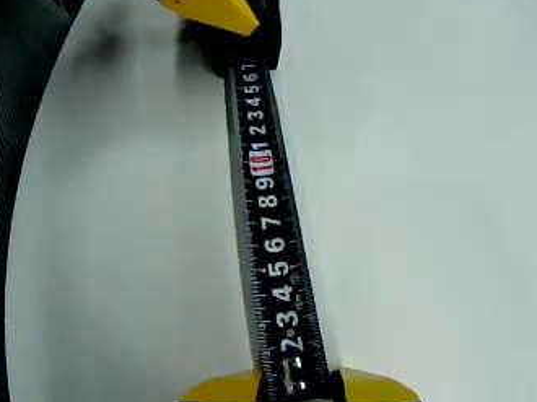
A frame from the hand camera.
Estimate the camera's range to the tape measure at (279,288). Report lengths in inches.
5.0

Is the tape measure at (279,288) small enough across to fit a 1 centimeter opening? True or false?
false

